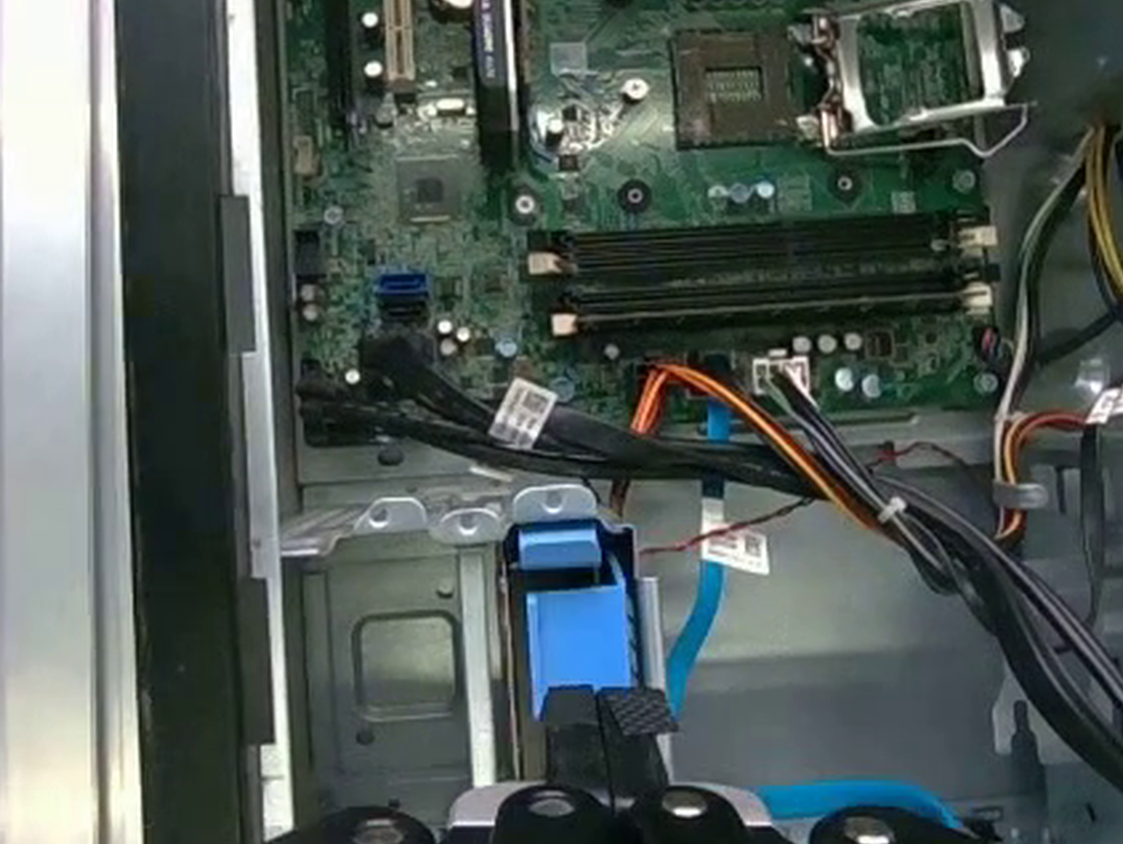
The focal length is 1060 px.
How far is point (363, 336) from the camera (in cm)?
34.0
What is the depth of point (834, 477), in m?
0.31
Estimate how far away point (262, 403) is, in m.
0.21
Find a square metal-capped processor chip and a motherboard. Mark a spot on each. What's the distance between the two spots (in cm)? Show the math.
Square metal-capped processor chip: pixel (730, 75), depth ≈ 38.1 cm
Motherboard: pixel (557, 171), depth ≈ 37.7 cm
Difference across the image ≈ 7.2 cm
Depth difference = 38.1 - 37.7 = 0.4 cm
Total distance = √(difference across the image² + depth difference²) = √(7.2² + 0.4²) = 7.2 cm
